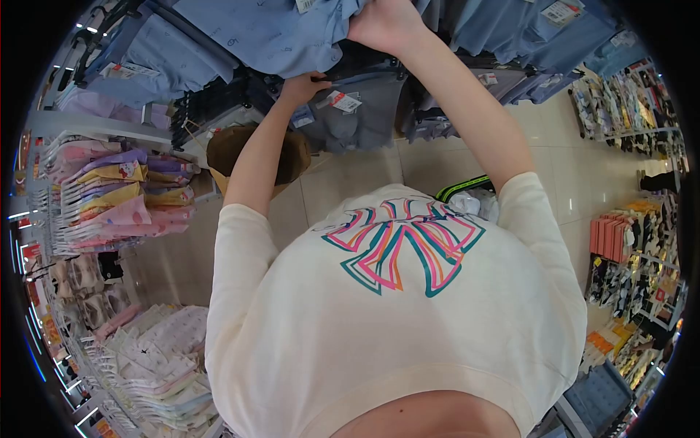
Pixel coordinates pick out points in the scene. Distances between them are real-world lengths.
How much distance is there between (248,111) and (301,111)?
137mm

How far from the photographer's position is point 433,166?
1270 mm

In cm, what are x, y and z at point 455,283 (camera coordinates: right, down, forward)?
(8.8, 4.7, 17.3)

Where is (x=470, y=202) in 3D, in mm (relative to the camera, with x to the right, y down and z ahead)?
(516, -111, 883)

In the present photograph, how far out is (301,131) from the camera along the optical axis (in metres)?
0.561

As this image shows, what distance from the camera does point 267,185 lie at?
0.294 metres

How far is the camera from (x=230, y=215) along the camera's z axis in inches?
9.77

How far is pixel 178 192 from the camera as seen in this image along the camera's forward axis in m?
0.817

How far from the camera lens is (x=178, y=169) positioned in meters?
0.815

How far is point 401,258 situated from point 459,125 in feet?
0.570

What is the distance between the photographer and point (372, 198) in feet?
1.130

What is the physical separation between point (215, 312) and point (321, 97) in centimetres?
44.6

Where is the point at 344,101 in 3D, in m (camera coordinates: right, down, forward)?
(-0.019, -0.289, 0.457)

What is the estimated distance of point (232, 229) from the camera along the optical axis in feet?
0.788

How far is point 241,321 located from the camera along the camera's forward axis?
0.166m
